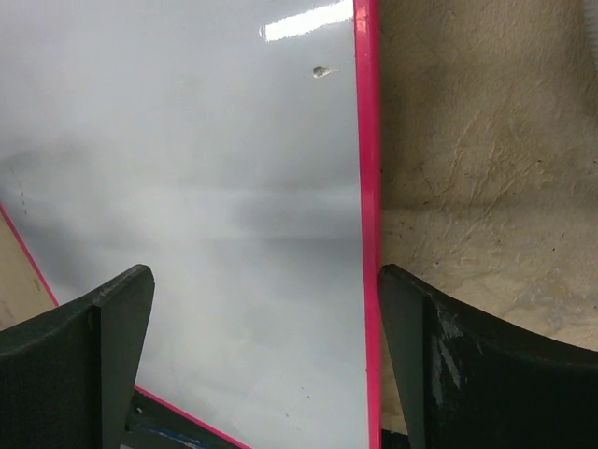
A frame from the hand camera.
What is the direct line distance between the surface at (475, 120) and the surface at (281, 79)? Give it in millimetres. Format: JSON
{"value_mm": 70}
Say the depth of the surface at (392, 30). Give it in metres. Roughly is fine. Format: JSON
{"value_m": 0.14}
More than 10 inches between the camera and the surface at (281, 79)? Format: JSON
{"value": false}
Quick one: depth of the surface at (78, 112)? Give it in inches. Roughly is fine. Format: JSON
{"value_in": 8}
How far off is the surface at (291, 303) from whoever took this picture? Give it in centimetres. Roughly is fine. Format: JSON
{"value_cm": 22}
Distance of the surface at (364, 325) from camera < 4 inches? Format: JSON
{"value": false}
